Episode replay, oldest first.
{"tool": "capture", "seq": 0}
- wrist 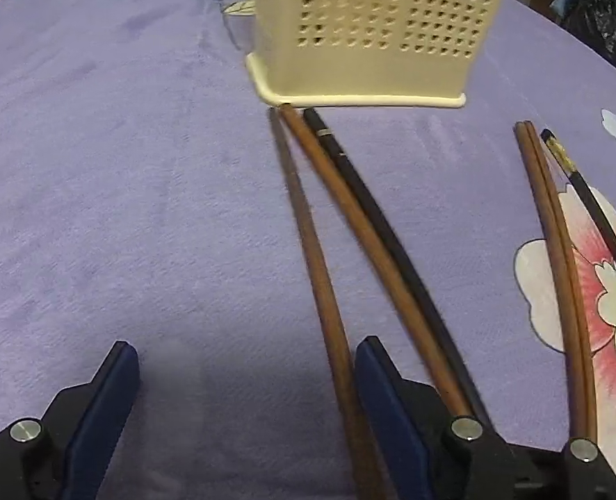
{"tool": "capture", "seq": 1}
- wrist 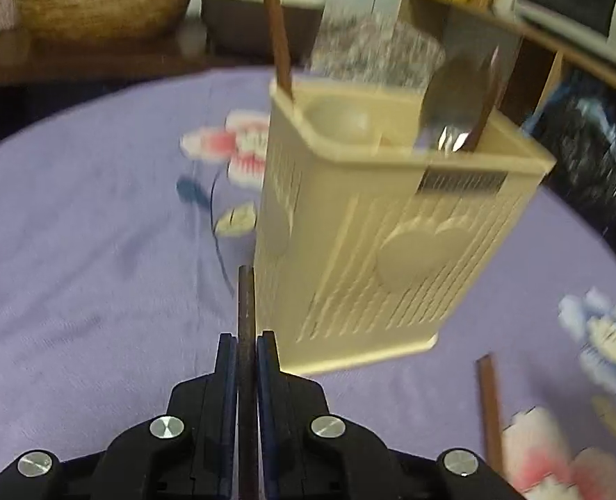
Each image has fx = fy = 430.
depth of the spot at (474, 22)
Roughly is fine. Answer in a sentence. The spot at (474, 22) is at a depth of 1160 millimeters.
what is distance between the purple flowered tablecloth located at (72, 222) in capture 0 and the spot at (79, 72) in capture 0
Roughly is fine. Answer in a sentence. The direct distance between the purple flowered tablecloth located at (72, 222) in capture 0 and the spot at (79, 72) in capture 0 works out to 124 millimeters.
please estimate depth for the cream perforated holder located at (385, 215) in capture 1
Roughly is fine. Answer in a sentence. The estimated depth of the cream perforated holder located at (385, 215) in capture 1 from the camera is 178 millimeters.
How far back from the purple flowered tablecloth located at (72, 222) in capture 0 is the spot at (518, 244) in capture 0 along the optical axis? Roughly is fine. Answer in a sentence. Measured from the camera, the spot at (518, 244) in capture 0 sits behind the purple flowered tablecloth located at (72, 222) in capture 0 by 33 millimeters.
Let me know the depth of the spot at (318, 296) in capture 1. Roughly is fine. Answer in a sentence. From the lens, the spot at (318, 296) in capture 1 is about 205 millimeters away.
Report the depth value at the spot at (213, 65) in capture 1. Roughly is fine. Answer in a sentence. Judging by eye, the spot at (213, 65) in capture 1 is 701 millimeters from the camera.
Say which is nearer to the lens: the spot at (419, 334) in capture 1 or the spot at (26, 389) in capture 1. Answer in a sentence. Weighing the spot at (419, 334) in capture 1 against the spot at (26, 389) in capture 1 for camera distance, the nearer is the spot at (26, 389) in capture 1.
